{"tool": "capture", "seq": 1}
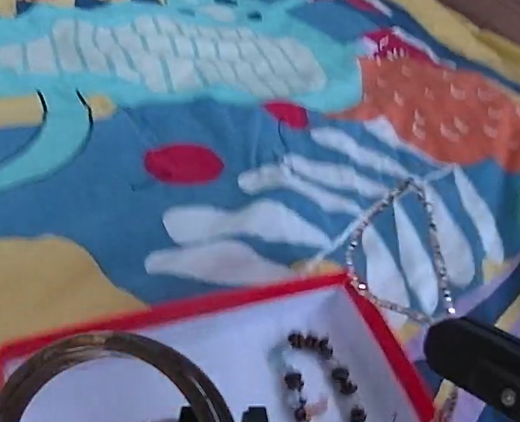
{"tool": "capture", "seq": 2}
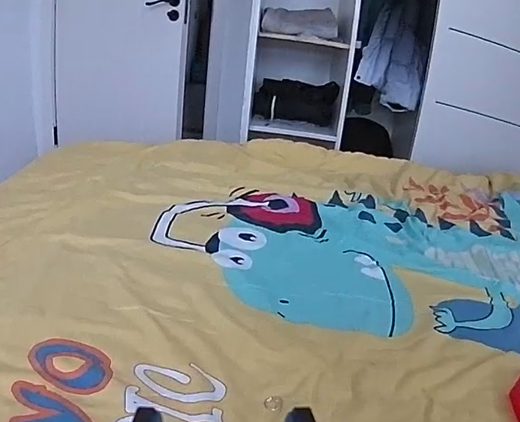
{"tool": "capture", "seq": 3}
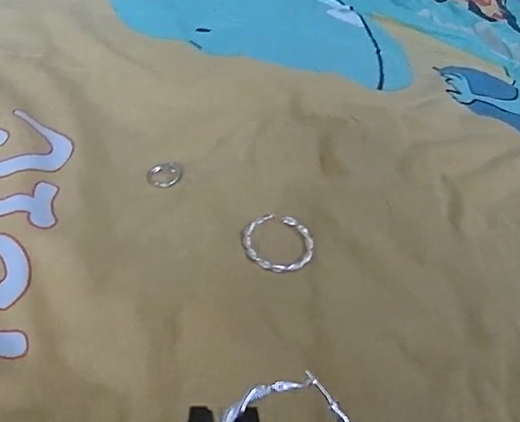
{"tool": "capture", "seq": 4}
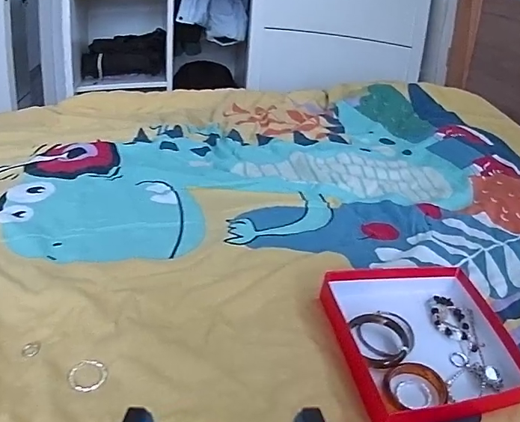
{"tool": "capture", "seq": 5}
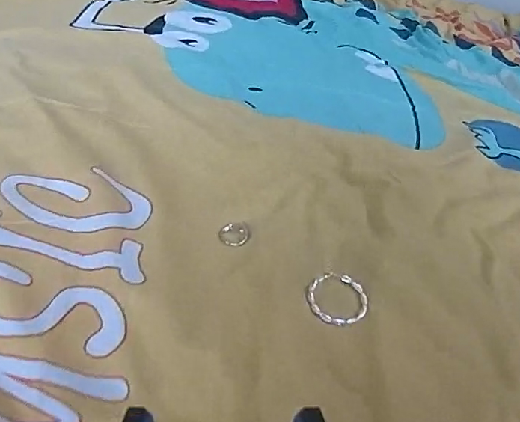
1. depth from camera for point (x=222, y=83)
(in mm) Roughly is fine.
Around 454 millimetres.
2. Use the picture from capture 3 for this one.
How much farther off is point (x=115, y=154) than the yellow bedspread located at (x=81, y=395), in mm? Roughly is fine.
Around 107 millimetres.
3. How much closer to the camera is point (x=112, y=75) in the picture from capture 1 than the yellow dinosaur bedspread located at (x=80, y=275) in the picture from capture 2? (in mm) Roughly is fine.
253 millimetres.
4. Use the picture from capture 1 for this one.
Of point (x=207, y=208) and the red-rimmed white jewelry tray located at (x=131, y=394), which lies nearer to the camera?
The red-rimmed white jewelry tray located at (x=131, y=394).
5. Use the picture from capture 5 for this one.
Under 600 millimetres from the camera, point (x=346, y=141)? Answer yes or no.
Yes.
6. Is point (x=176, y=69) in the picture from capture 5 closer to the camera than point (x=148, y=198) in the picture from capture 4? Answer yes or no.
Yes.
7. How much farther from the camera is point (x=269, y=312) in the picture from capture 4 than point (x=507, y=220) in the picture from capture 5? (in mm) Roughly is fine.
138 millimetres.
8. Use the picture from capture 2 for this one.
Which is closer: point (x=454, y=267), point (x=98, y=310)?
Point (x=98, y=310).
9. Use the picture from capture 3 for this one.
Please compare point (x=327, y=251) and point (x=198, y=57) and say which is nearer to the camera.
Point (x=327, y=251).
